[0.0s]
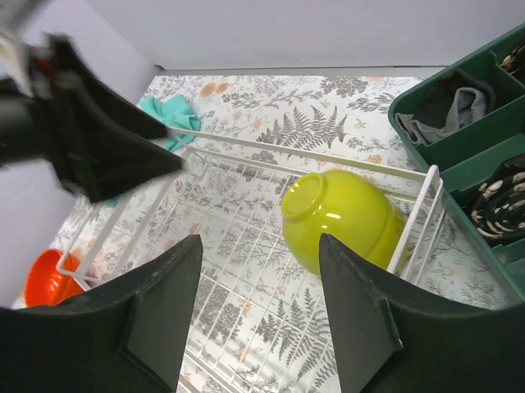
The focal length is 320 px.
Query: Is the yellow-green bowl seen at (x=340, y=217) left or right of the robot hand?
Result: right
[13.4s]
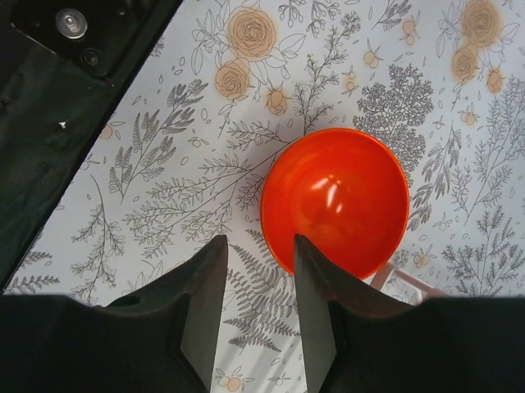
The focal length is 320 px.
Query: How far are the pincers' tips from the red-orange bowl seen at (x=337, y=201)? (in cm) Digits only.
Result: 12.5
